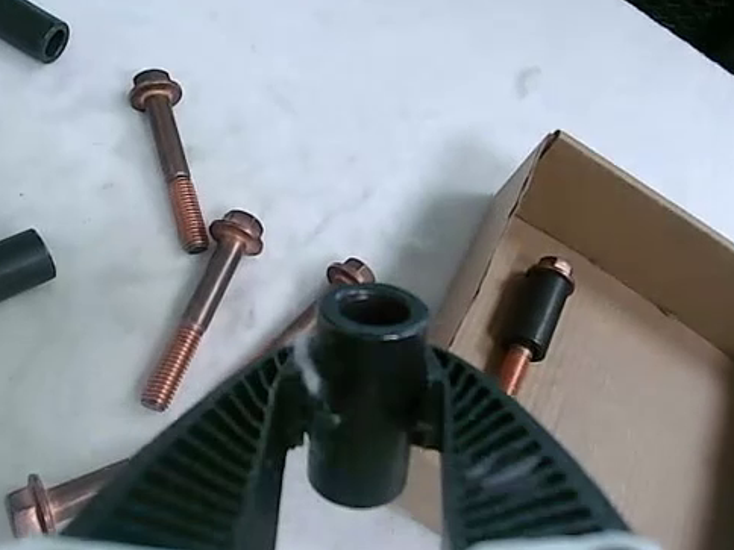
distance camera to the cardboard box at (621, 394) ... 29.1 cm
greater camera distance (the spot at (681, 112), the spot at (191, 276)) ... the spot at (681, 112)
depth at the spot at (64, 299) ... 24.1 cm
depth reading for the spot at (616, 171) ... 27.6 cm
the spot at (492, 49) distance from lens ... 37.1 cm
